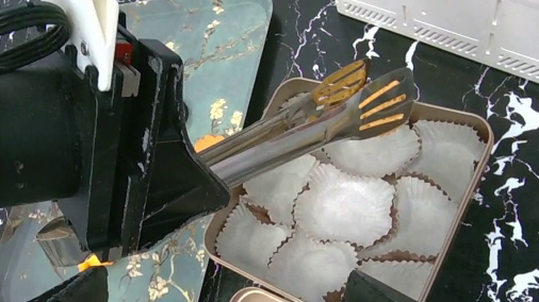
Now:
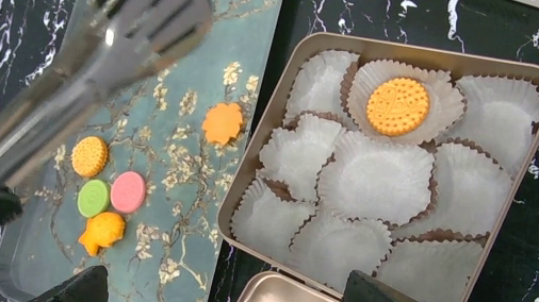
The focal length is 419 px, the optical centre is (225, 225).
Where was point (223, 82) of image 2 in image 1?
[210, 116]
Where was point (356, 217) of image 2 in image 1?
[327, 239]
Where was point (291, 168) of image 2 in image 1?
[270, 195]
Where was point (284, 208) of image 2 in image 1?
[264, 231]
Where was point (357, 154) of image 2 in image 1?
[329, 184]
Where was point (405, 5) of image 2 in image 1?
[369, 55]
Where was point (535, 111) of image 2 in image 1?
[477, 151]
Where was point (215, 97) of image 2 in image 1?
[203, 129]
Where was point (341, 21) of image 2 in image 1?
[315, 67]
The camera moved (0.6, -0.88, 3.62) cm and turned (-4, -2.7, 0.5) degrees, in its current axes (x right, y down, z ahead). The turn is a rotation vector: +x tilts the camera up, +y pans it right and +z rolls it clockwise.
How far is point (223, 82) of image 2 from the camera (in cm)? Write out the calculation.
In image 1: (210, 116)
Lens distortion: small
Corrected for the turn = (210, 116) rotated by (4, 2.7, -0.5) degrees = (229, 84)
Parallax in x = 229 − 223 = 6 px, too small to triangulate
Depth by eye ≈ 42.6 cm
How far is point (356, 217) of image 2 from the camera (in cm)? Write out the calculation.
In image 1: (327, 239)
Lens distortion: small
Corrected for the turn = (327, 239) rotated by (4, 2.7, -0.5) degrees = (348, 209)
Parallax in x = 348 − 356 = -8 px, too small to triangulate
Depth by eye ≈ 31.6 cm
